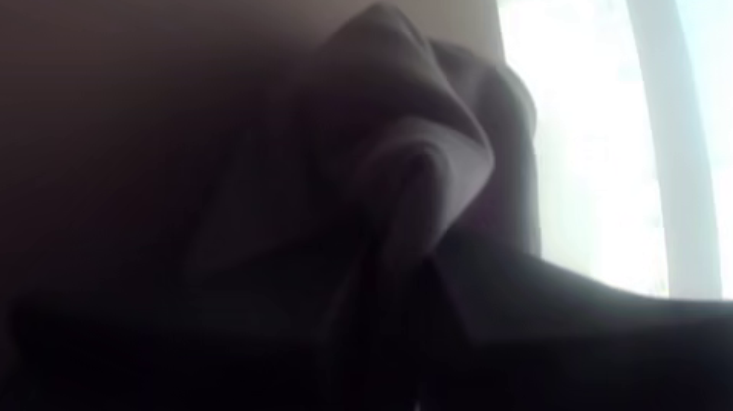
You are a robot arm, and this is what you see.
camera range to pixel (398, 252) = 8.3 centimeters
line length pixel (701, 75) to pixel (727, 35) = 5.3 centimeters
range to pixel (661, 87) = 45.5 centimeters
